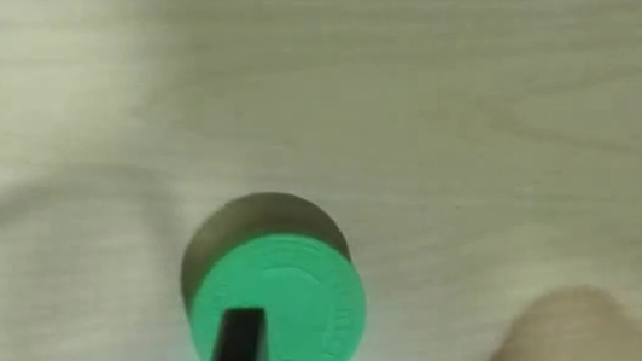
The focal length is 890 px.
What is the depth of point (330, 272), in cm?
34.4
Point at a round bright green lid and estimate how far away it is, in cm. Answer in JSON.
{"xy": [284, 274], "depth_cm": 34.1}
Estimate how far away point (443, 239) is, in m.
0.378
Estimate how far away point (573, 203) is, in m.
0.388
